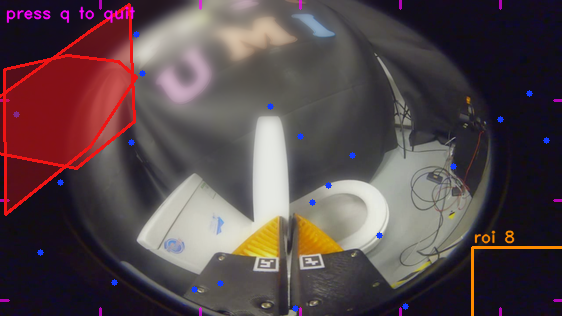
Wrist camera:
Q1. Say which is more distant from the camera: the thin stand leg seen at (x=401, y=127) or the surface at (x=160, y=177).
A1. The thin stand leg seen at (x=401, y=127).

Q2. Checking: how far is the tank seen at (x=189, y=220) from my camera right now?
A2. 27.3 cm.

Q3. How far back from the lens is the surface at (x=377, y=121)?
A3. 68.8 cm.

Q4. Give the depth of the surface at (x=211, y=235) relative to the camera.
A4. 30.6 cm.

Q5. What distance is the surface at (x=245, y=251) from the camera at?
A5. 7.8 cm.

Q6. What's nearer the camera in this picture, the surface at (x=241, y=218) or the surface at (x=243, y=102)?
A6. The surface at (x=241, y=218).

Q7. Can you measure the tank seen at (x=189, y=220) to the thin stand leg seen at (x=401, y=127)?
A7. 135.6 cm.

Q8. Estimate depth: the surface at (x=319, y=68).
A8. 54.1 cm.

